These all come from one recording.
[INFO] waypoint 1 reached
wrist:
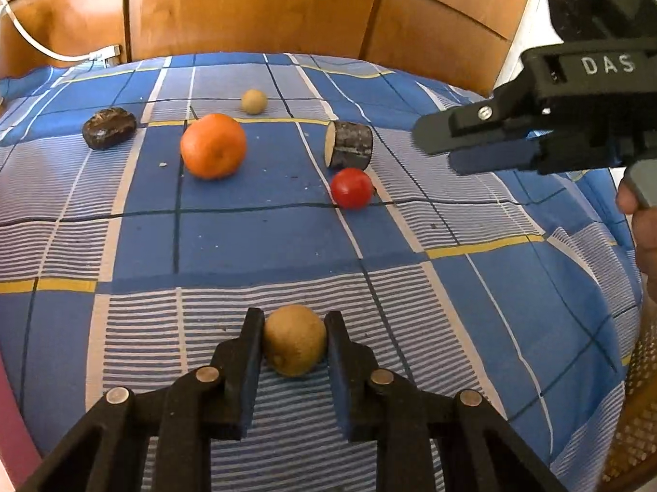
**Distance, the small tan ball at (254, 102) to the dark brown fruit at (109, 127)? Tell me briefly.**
They're about 12.3 cm apart.

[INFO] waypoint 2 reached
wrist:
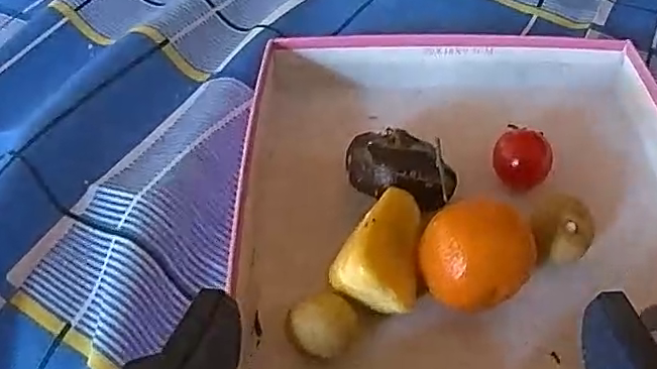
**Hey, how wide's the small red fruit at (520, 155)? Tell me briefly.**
2.7 cm wide.

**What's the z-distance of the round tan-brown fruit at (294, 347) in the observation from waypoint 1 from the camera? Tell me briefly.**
About 9.8 cm from the camera.

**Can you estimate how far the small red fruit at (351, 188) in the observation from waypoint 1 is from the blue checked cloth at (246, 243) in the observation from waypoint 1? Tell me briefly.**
About 6.8 cm, straight-line.

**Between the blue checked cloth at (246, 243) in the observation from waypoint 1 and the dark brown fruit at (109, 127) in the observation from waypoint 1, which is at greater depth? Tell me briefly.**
The dark brown fruit, by depth.

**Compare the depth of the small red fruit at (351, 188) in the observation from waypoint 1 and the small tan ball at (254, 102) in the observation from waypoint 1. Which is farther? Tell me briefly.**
The small tan ball lies farther out.

